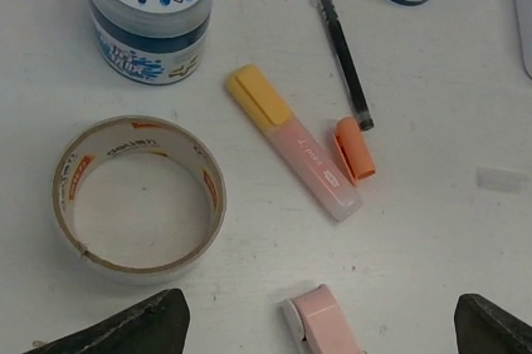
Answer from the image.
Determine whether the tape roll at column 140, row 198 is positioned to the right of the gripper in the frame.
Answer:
No
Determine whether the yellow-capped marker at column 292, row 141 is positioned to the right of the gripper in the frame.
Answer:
No
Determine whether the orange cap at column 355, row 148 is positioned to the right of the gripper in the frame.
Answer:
Yes
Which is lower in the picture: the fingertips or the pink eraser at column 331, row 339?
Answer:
The pink eraser at column 331, row 339
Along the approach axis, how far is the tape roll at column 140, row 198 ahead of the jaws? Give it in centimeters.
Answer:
12.3
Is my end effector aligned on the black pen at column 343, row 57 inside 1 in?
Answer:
No
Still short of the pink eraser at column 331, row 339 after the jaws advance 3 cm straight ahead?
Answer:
Yes
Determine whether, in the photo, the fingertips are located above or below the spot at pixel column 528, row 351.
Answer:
Above
